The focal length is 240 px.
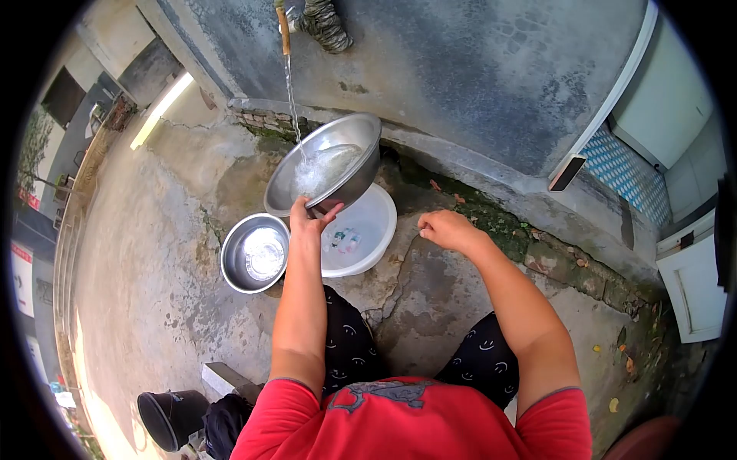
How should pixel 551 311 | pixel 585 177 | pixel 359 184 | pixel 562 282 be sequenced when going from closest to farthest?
pixel 551 311, pixel 359 184, pixel 585 177, pixel 562 282

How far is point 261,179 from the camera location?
1156 mm

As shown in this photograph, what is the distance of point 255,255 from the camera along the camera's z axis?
1.002 meters

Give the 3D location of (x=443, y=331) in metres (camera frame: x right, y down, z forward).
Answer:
(0.244, 0.350, 0.763)

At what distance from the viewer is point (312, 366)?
12.40 inches

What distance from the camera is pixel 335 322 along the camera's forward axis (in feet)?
1.388

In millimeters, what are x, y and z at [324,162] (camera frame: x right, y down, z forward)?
(-161, -223, 731)

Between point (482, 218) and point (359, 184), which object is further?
point (482, 218)

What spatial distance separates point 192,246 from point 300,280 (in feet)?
3.896

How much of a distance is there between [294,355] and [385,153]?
0.895m

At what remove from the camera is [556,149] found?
0.513 meters

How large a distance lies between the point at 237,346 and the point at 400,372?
73.4 centimetres

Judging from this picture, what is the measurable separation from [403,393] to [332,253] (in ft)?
2.453

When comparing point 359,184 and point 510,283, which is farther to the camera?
point 359,184

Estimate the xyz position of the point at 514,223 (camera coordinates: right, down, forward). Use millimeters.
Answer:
(552, -35, 814)

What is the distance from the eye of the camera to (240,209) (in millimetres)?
1118

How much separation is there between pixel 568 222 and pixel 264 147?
154.7 cm

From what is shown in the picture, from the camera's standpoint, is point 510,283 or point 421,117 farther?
point 421,117

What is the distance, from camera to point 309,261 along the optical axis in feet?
1.332

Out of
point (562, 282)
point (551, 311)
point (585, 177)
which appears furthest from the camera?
point (562, 282)

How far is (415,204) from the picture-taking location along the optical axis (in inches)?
36.56

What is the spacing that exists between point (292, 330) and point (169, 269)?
1.382 meters

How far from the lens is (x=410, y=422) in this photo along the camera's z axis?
8.63 inches
